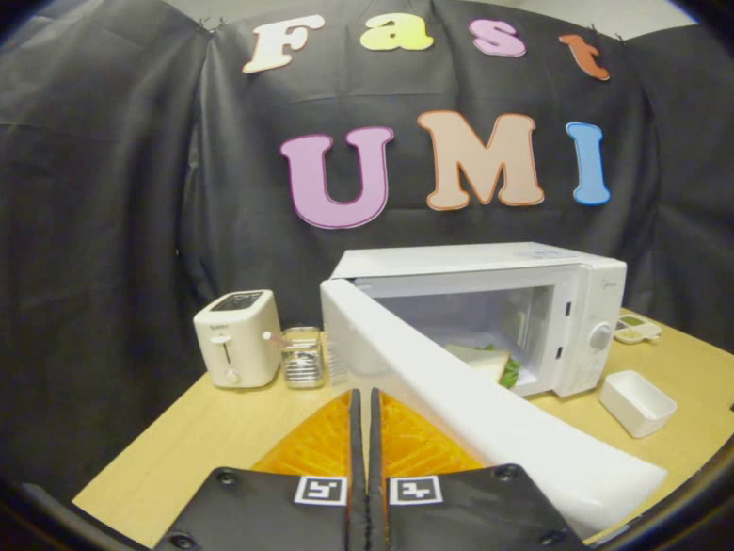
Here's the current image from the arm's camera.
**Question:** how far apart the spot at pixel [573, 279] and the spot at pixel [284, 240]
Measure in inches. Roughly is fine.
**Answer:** 29

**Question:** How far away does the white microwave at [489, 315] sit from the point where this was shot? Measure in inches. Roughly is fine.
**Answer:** 25

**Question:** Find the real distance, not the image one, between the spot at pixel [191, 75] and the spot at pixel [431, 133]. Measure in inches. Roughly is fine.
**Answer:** 33

